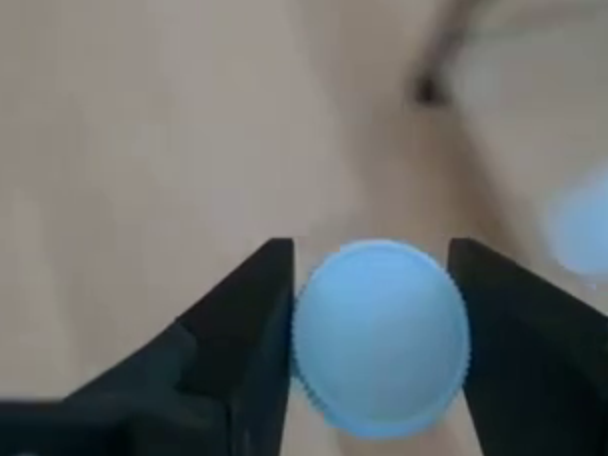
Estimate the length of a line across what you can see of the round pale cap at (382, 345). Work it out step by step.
Actual size ≈ 2.7 cm
Edges: (382, 241), (382, 439)
Size in pixels = 439 − 241 = 198 px
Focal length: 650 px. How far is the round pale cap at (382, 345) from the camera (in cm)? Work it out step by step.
Distance from the camera = focal length × actual size ÷ size in pixels = 650 × 2.7 ÷ 198 = 8.9 cm
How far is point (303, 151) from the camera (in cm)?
30.0
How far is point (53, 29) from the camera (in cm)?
30.7
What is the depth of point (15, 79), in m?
0.299
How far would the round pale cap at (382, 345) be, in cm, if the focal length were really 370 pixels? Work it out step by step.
Distance from the camera = focal length × actual size ÷ size in pixels = 370 × 2.7 ÷ 198 = 5.0 cm
